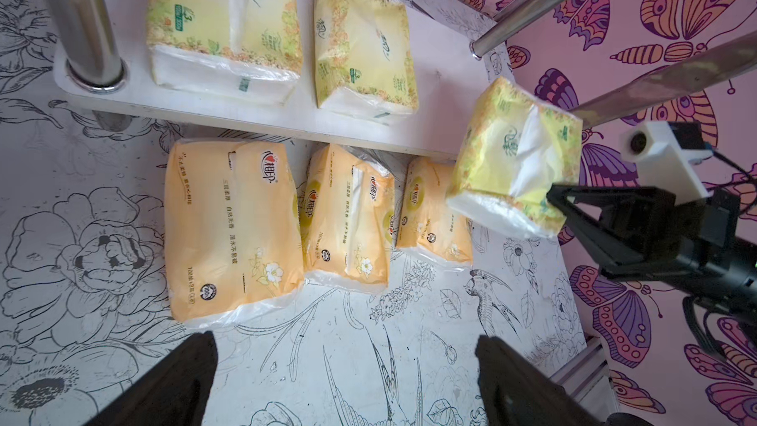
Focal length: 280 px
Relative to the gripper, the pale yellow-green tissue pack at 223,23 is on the left.
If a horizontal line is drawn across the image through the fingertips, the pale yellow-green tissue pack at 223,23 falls above it.
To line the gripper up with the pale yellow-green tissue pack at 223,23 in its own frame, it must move 4 in up.
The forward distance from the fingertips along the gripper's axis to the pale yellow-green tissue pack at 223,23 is 6 in.
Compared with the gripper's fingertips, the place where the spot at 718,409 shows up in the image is lower.
